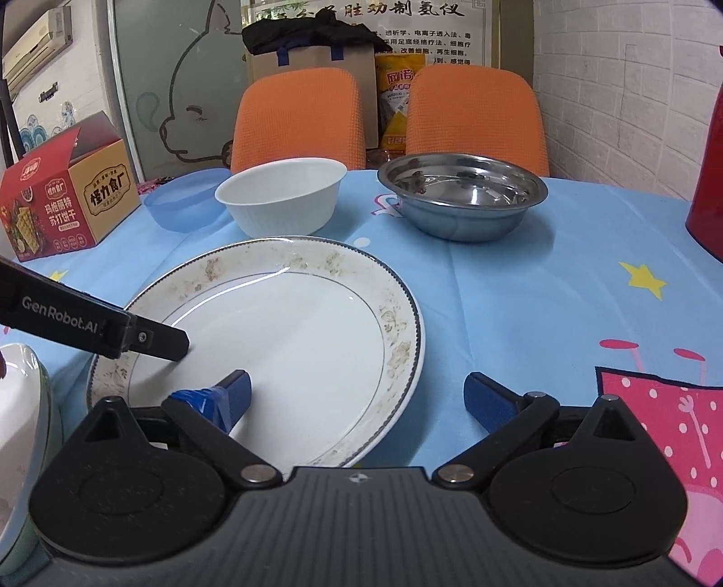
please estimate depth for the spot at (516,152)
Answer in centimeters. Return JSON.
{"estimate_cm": 74.1}
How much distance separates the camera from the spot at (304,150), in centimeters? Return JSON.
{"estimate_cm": 78.4}
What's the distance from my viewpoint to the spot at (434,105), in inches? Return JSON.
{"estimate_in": 28.8}
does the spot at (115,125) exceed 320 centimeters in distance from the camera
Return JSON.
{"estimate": false}
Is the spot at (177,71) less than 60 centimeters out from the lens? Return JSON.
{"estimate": false}
